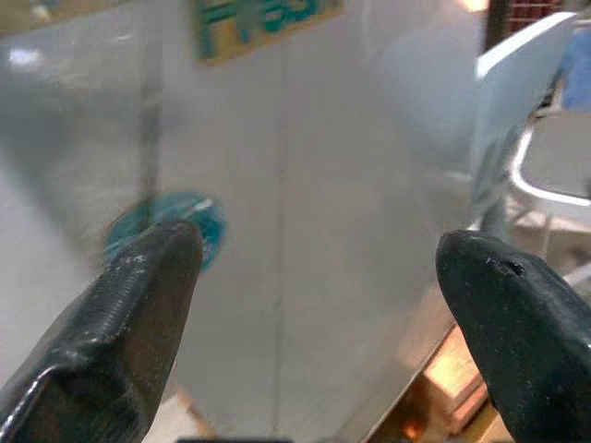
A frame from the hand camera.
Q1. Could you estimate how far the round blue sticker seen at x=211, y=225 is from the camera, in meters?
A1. 0.235 meters

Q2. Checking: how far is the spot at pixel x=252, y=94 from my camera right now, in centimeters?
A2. 22.3 centimeters

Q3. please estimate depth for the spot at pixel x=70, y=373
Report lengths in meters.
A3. 0.055 meters

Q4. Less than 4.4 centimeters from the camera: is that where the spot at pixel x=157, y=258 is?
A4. No

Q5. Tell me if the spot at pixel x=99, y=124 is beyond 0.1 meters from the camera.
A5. Yes

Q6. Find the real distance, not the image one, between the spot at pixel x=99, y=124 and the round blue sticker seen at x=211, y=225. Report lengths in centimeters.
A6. 8.7 centimeters

